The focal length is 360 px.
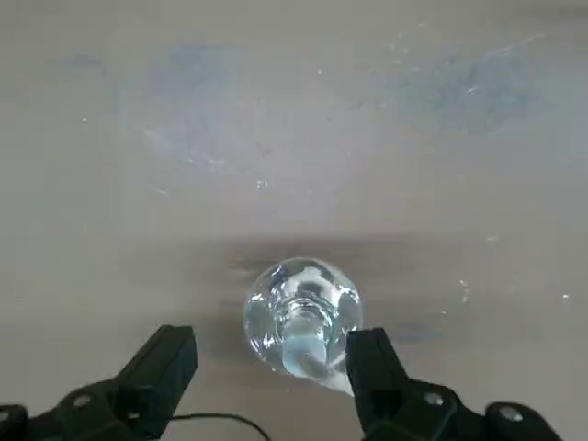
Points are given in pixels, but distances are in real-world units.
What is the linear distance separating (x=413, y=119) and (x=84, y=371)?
1.046ft

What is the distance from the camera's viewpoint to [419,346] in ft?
0.916

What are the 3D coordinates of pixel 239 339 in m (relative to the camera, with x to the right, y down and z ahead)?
(-0.045, 0.090, 0.276)

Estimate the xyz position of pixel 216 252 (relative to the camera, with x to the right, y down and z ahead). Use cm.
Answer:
(-6.1, 2.1, 27.0)

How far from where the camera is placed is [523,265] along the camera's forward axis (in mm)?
275

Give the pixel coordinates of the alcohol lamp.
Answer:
[301, 314]

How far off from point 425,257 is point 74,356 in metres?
0.283

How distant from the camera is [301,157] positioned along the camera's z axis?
0.869 feet

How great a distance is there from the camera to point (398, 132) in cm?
26.5

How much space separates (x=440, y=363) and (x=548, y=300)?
9.9cm

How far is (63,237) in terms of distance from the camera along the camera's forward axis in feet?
0.874

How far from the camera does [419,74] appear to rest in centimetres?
26.2

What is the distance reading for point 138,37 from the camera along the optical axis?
25.6 cm

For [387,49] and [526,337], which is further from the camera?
[526,337]

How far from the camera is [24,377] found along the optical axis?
0.276m

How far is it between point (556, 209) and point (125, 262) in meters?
0.333
